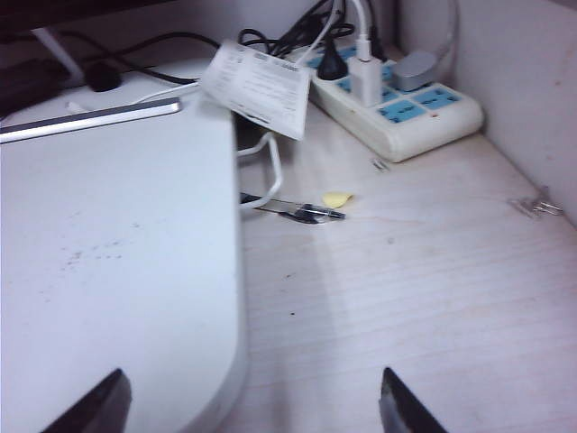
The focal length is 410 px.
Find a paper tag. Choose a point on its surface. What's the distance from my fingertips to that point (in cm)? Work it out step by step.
Where the fingertips would meet: at (255, 374), depth ≈ 9.6 cm
Paper tag: at (261, 86), depth ≈ 41.9 cm
Ahead = object depth − fingertip depth = 41.9 − 9.6 = 32.3 cm
Right of the fingertips ≈ -2.4 cm
Down from the fingertips ≈ -16.9 cm
Straight-line distance = √(ahead² + right² + down²) = √(32.3² + (-2.4)² + (-16.9)²) = 36.5 cm
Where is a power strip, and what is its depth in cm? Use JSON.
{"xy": [413, 122], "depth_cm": 37.0}
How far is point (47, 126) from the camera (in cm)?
39.8
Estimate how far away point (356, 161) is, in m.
0.398
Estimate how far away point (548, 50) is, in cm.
29.0
